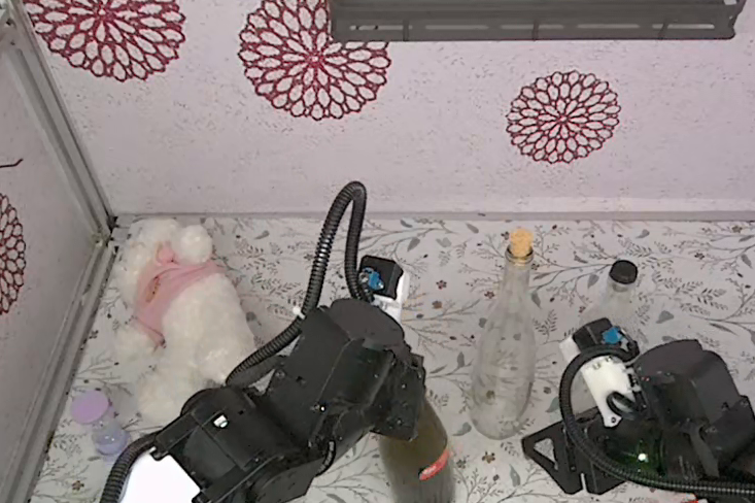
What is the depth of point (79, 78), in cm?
107.7
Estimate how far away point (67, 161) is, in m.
1.147
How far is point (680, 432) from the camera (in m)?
0.601
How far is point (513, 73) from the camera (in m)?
1.089
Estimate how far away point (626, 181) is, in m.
1.240
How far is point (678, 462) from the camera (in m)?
0.621
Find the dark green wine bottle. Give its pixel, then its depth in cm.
(419, 472), 80.8 cm
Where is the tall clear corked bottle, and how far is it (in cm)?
(495, 408), 102.2 cm
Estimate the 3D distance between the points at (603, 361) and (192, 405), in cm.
36.3
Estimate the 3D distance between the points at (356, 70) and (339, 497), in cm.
58.2
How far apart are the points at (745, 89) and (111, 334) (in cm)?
96.9
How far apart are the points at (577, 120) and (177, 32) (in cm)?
58.0
